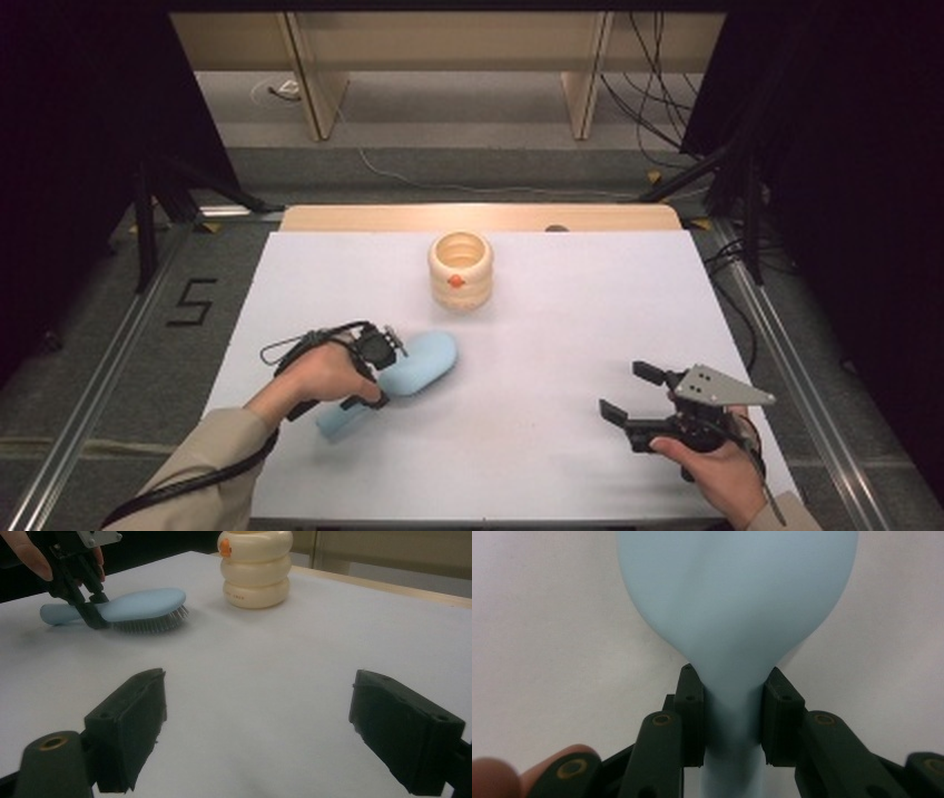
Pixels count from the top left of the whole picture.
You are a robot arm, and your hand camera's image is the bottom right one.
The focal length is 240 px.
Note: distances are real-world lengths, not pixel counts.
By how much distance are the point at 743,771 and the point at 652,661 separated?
6.0 cm

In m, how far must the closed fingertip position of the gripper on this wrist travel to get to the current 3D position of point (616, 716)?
0.056

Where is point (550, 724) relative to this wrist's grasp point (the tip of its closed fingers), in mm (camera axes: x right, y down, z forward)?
(-85, 21, 2)

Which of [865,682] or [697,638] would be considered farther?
[865,682]

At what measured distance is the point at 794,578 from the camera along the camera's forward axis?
64mm

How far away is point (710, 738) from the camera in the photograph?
0.082 metres

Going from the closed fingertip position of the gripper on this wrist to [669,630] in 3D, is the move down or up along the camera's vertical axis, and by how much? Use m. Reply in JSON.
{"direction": "up", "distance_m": 0.018}

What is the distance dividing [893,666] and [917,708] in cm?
2.4

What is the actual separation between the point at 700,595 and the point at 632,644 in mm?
54

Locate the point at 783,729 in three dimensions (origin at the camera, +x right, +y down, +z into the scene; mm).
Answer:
(22, 19, 71)

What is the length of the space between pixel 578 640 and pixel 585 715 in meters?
0.035

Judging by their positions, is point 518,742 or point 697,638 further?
point 518,742

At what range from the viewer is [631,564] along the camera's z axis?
0.069 meters

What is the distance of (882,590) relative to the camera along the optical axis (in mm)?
105

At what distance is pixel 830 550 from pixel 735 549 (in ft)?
0.083

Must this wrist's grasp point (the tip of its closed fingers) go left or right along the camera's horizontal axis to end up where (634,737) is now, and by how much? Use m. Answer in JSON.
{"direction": "left", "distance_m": 0.045}

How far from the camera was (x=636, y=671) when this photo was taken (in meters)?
0.111

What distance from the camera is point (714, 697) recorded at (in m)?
0.079

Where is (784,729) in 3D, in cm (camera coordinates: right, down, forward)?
(2.2, 1.9, 7.1)

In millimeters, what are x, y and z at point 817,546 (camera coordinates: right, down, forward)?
(29, -31, 63)

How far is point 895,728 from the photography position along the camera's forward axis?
0.369ft

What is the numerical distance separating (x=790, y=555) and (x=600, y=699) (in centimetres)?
9.9

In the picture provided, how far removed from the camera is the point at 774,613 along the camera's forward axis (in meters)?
0.067

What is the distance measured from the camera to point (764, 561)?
0.063m

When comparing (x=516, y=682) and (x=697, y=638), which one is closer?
(x=697, y=638)
